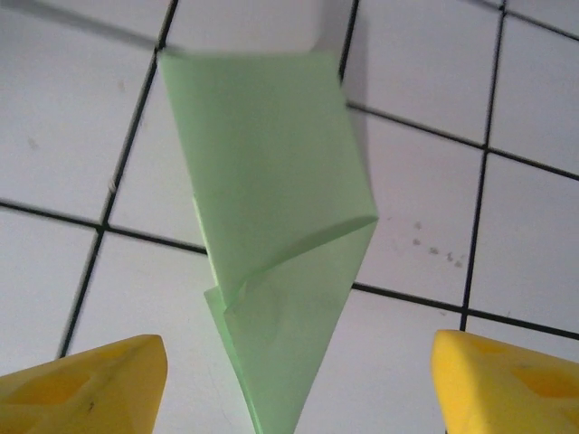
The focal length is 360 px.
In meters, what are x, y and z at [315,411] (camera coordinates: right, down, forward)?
(0.013, 0.097, 0.180)

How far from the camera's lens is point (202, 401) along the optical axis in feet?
0.561

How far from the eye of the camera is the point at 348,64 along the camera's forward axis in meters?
0.210

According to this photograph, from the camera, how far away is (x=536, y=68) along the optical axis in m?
0.236

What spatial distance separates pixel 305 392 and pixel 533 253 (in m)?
0.161

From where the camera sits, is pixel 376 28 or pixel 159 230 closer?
pixel 159 230

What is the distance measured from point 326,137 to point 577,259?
0.583 feet

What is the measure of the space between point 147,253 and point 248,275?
51mm

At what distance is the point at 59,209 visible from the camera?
0.170 m

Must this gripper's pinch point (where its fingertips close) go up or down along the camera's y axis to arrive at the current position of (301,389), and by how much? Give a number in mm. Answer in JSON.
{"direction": "down", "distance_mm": 51}

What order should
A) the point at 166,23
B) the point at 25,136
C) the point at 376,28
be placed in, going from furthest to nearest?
the point at 376,28 → the point at 166,23 → the point at 25,136

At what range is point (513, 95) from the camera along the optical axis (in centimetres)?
23.0

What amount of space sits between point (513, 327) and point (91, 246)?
235mm

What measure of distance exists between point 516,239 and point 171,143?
208 millimetres

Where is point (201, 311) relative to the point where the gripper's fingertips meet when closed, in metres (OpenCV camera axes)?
(-0.045, 0.010, 0.083)

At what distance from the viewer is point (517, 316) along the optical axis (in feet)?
0.688

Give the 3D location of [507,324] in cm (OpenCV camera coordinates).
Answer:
(12.8, 6.1, 20.8)

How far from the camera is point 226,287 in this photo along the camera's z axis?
0.176 m

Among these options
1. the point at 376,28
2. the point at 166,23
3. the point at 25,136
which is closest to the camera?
the point at 25,136

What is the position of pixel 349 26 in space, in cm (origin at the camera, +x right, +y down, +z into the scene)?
(3.6, -11.7, 21.3)

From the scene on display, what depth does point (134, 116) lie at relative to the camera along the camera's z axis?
0.598 ft

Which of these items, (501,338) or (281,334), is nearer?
(281,334)

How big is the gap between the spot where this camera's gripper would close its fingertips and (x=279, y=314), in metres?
0.091

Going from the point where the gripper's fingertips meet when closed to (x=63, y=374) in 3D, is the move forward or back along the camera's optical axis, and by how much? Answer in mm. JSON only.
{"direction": "back", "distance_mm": 21}

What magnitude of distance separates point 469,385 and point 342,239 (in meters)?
0.123

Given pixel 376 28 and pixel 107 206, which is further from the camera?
pixel 376 28

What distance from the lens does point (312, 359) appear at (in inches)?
7.22
